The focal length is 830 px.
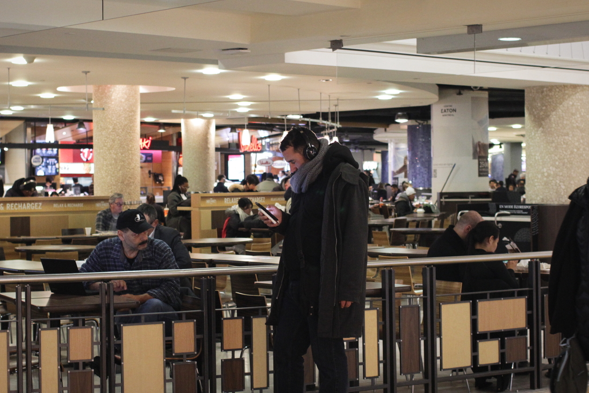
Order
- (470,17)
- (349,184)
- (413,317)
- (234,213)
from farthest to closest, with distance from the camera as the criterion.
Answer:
(234,213) → (470,17) → (413,317) → (349,184)

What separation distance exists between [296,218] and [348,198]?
0.30m

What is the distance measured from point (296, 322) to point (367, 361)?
850mm

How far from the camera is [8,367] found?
412 cm

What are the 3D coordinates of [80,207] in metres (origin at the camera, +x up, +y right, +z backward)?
(-0.19, -3.71, -14.38)

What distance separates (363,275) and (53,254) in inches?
234

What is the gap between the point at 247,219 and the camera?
456 inches

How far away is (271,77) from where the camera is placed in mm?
13462

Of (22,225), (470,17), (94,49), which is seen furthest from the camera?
(22,225)

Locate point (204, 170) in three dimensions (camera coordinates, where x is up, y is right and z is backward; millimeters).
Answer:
(688, -2376, -21875)

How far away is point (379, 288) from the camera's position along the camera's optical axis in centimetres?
510

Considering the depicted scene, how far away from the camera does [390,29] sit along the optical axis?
330 inches

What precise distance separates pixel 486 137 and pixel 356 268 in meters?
14.0

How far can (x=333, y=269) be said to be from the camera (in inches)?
154

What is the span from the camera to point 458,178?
56.4ft

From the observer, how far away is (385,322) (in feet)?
16.1

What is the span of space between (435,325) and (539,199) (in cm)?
954

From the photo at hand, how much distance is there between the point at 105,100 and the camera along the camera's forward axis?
546 inches

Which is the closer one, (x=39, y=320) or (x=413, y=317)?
(x=39, y=320)

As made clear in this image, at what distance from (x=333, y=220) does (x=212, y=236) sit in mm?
12399

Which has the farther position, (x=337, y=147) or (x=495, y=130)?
(x=495, y=130)

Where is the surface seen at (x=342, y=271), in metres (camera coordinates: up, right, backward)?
(-0.35, 0.23, -3.92)

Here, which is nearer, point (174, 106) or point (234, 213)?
point (234, 213)
